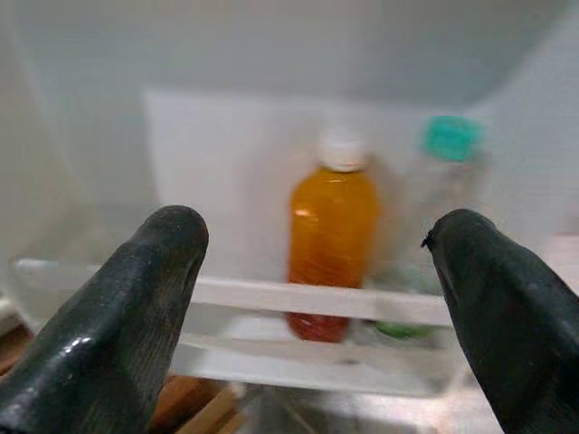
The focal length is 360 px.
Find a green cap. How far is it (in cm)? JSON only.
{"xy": [453, 136], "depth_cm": 18.6}
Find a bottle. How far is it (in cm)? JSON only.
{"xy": [335, 202], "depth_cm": 20.5}
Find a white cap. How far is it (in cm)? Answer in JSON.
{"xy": [342, 151], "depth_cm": 19.6}
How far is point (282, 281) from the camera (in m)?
0.312
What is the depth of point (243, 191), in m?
0.256
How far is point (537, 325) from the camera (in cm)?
6.0
